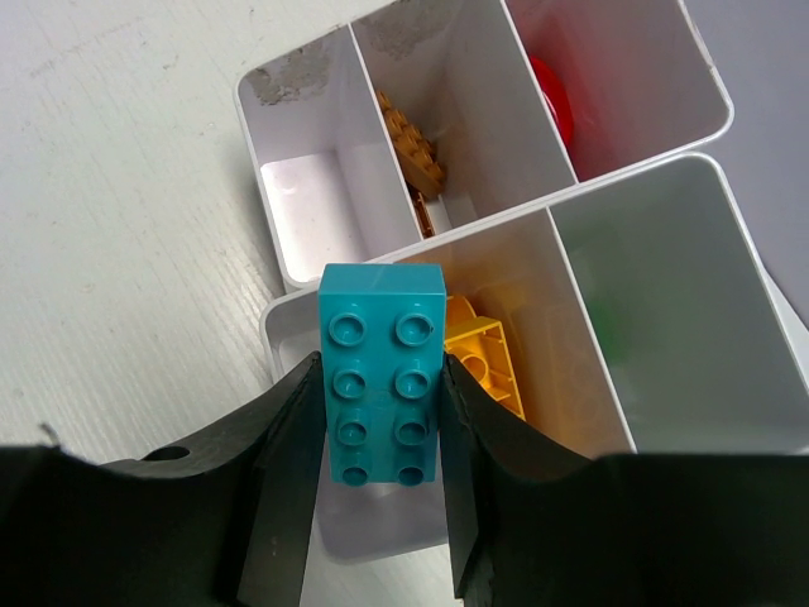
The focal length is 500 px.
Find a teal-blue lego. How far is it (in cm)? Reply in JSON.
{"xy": [383, 312], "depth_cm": 12.6}
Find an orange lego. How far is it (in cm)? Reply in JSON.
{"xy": [422, 171], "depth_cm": 24.6}
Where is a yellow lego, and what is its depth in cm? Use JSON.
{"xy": [475, 340], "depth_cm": 19.4}
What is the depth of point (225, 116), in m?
0.265
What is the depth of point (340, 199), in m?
0.265
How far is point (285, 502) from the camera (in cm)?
9.2
